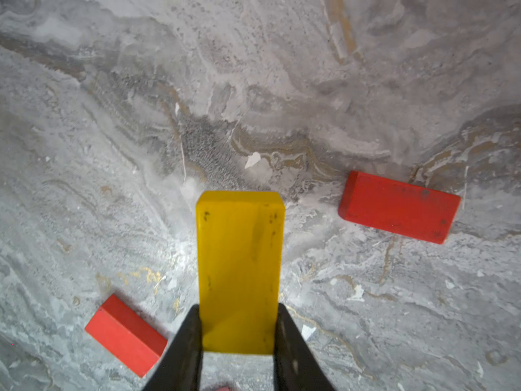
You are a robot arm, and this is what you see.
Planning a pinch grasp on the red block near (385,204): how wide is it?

about 0.029m

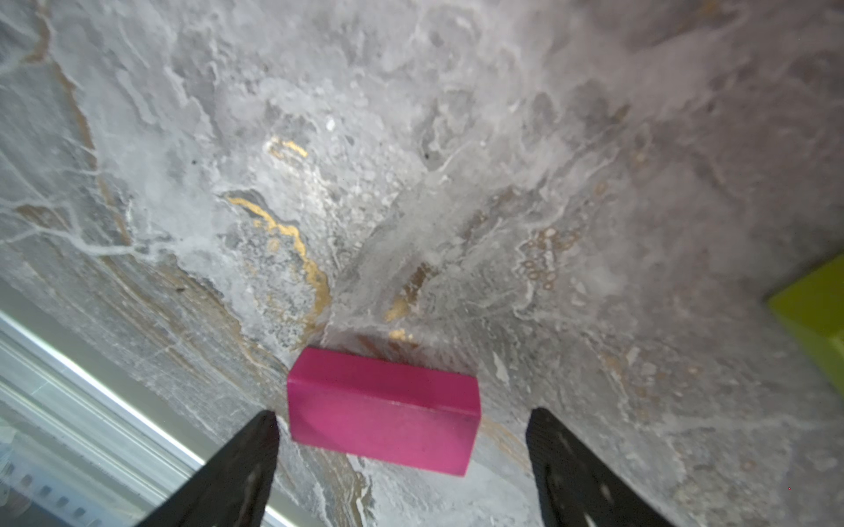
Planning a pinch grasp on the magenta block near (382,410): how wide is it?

about 0.031m

